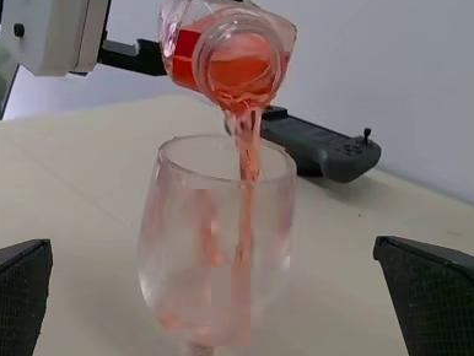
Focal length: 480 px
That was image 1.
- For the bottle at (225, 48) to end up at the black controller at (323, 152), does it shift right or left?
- Right.
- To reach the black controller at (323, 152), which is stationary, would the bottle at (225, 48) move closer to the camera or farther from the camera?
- Farther.
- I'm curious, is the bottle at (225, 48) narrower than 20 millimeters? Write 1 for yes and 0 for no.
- 0
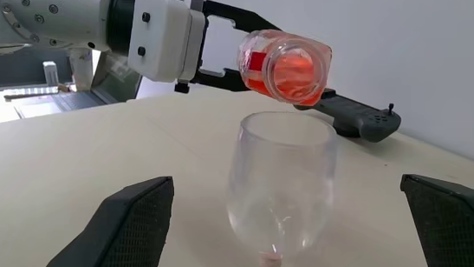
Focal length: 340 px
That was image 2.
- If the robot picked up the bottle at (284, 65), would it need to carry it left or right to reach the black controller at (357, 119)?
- Right.
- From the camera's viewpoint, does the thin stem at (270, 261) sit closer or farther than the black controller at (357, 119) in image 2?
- Closer.
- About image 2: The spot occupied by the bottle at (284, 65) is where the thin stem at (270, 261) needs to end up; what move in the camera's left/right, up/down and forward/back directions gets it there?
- Right by 8 millimeters / up by 138 millimeters / back by 21 millimeters.
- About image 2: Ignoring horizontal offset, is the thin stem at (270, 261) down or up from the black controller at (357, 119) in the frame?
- Down.
